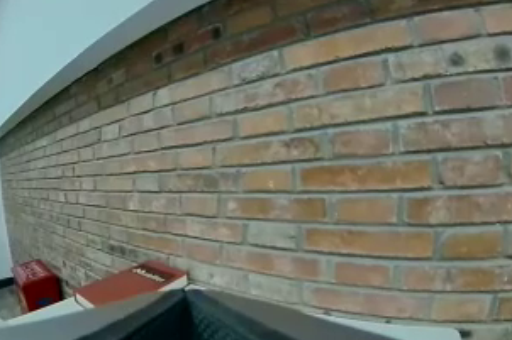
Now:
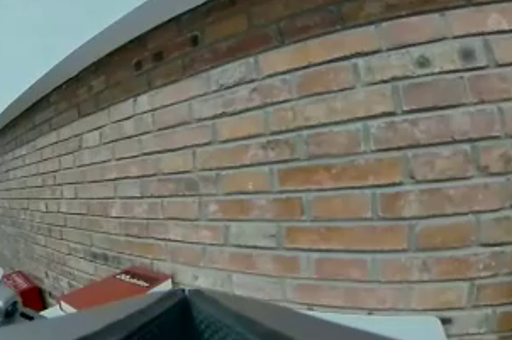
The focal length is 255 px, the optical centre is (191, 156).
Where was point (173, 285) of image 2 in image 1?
[188, 282]
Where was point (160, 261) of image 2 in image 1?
[176, 257]
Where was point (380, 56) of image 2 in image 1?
[411, 52]
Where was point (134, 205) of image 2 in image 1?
[152, 199]
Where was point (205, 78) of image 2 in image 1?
[227, 72]
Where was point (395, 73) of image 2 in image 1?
[427, 71]
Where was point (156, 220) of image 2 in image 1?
[174, 216]
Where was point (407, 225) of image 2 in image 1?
[433, 233]
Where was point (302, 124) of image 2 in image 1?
[328, 122]
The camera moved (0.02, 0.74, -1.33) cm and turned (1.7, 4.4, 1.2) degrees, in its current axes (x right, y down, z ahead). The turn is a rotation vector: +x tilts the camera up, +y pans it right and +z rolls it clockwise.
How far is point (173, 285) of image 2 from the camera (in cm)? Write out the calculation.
Match in image 1: (188, 282)
Lens distortion: too large to triangulate
Depth ≈ 63.2 cm
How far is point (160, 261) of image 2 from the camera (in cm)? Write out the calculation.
Match in image 1: (176, 257)
Lens distortion: small
With the camera's turn undone = (176, 257) rotated by (-1.7, -4.4, -1.2) degrees = (158, 267)
Shift in y = 267 − 261 = 6 px, too small to triangulate
Depth ≈ 65.8 cm
